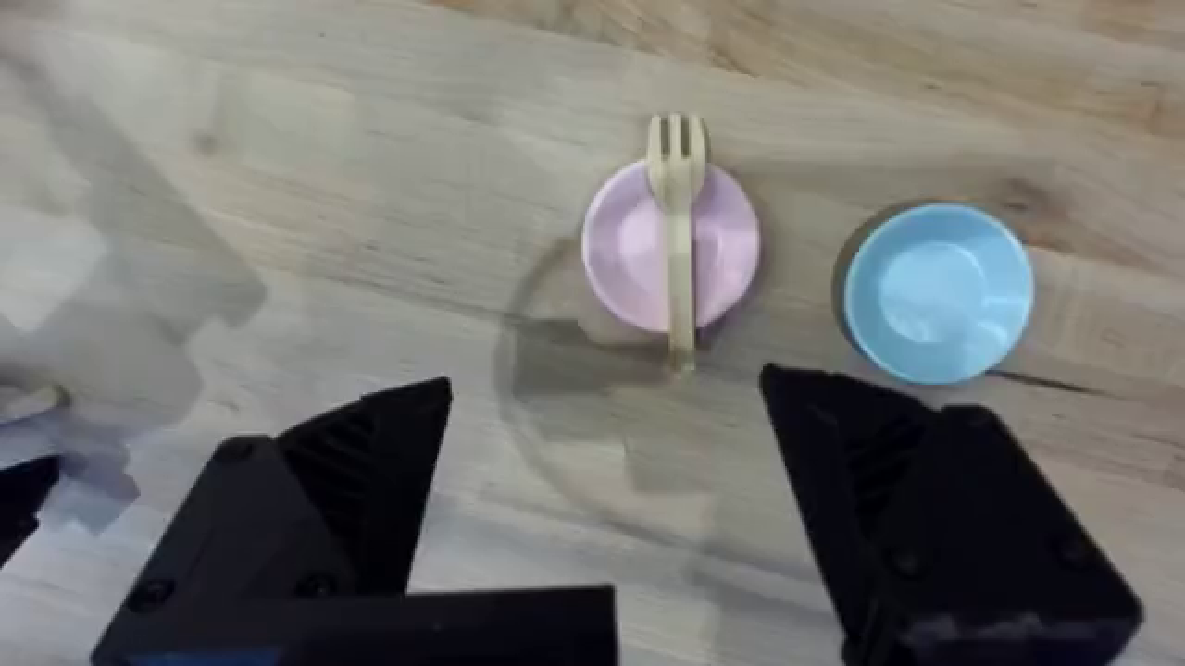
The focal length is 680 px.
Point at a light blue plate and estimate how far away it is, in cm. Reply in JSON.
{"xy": [939, 271], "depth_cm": 29.8}
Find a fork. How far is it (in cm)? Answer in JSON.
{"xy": [676, 148], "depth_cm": 29.7}
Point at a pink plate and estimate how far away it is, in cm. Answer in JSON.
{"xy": [623, 250], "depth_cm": 31.0}
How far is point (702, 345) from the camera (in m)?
0.319
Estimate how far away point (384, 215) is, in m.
0.324
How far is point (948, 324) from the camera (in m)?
0.300
